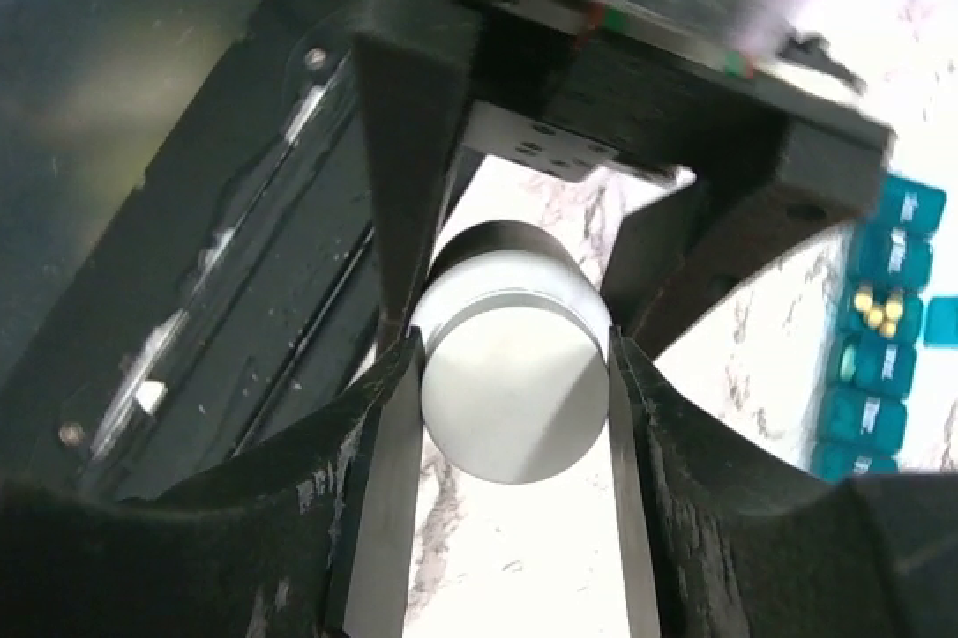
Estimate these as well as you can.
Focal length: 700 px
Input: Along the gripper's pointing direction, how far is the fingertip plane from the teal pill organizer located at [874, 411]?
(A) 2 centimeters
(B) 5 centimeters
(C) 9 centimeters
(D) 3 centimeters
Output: C
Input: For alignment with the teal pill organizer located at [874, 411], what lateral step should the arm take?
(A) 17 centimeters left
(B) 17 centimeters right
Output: B
